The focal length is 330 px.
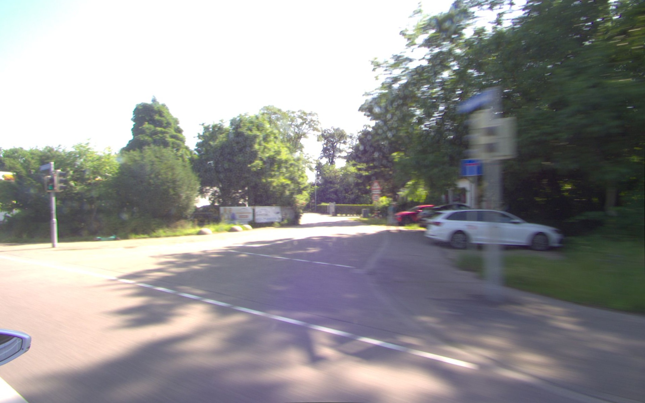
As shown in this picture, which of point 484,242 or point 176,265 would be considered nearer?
point 176,265

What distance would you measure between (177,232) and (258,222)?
7344mm

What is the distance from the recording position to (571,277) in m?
6.56

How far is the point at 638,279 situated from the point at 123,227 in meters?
20.8

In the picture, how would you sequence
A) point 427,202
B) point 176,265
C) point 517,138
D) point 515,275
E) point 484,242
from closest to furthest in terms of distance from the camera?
point 515,275, point 176,265, point 517,138, point 484,242, point 427,202

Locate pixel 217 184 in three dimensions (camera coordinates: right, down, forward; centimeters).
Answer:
(-854, -178, 2682)

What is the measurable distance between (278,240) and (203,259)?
497 cm

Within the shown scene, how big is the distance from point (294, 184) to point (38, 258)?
18001 millimetres

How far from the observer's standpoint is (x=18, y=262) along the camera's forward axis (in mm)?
9677

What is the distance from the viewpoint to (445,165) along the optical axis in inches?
539

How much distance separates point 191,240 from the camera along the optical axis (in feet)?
51.2

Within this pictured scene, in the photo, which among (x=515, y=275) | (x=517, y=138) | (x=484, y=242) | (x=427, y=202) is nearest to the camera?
(x=515, y=275)

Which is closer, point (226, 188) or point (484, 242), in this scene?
point (484, 242)

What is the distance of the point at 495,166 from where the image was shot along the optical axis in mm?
5583

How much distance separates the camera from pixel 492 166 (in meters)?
5.59

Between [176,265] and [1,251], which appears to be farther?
[1,251]

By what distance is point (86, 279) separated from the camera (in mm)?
6951

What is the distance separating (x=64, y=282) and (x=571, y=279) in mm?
9908

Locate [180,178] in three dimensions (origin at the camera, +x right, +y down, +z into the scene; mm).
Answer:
(-8436, -1662, 19486)

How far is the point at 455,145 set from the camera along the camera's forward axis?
14.4 meters

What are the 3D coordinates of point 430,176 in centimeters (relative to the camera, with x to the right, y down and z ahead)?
(456, -128, 1402)

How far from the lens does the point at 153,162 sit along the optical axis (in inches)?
748

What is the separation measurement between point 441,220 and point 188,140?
23.5 metres
